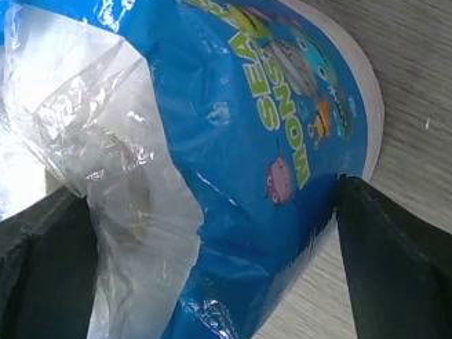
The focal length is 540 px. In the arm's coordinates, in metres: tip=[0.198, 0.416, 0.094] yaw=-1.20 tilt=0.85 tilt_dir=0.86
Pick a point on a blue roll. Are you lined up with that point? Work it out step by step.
Blue roll: at (258, 110)
Going straight down, the gripper lands at: (222, 188)
Gap right in the image ~ 0.027 m
Gap up in the image ~ 0.027 m
Image right, in the arm's axes = (cos(yaw), sin(yaw)) = (cos(-1.20), sin(-1.20)) = (0.362, -0.932)
Image up, in the arm's axes = (-sin(yaw), cos(yaw)) = (0.932, 0.362)
Move = gap right * image right + gap up * image up = 0.027 * (0.362, -0.932) + 0.027 * (0.932, 0.362) = (0.035, -0.015) m
Goal = tip + move = (0.198, 0.416) + (0.035, -0.015) = (0.233, 0.401) m
Distance to move = sqrt(0.035**2 + (-0.015)**2) = 0.038 m
Lined up (within 0.02 m)? 0.038 >= 0.02, so no
